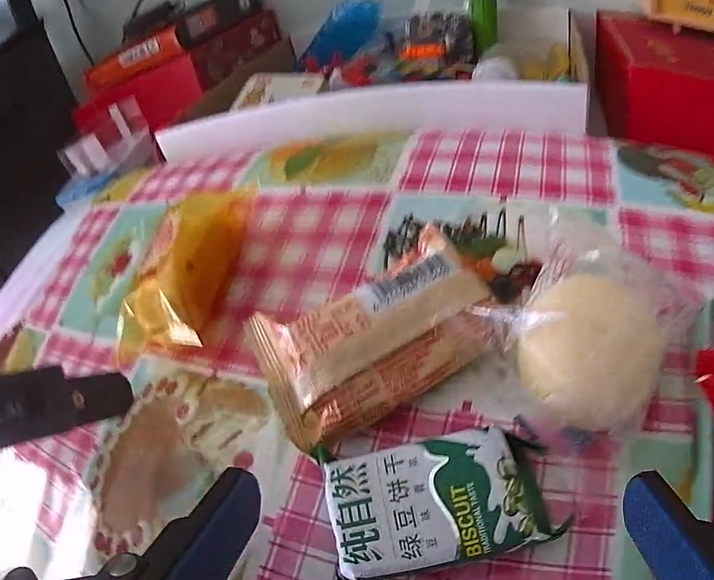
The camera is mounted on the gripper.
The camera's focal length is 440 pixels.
[request] The blue bottle at (x=344, y=26) or the orange packet at (x=180, y=275): which one is nearer the camera?
(1) the orange packet (2) the blue bottle
[reply] 1
[request] Estimate, in the real 3D scene, the distance from the teal tray at (x=705, y=446) to the white board at (x=374, y=114).
(1) 152 millimeters (2) 301 millimeters
[reply] 2
[request] Estimate the camera's range to the green-and-white biscuit pack at (x=437, y=503).
(1) 57 millimeters (2) 237 millimeters (3) 116 millimeters (4) 483 millimeters
[reply] 3
[request] In this picture, how far from the camera is the teal tray at (x=705, y=446)?
(1) 67 millimeters (2) 99 millimeters
[reply] 2
[request] ok so the tan wafer packet at (x=374, y=346) and the white board at (x=374, y=114), which one is further away from the camera in this shot
(1) the white board (2) the tan wafer packet
[reply] 1
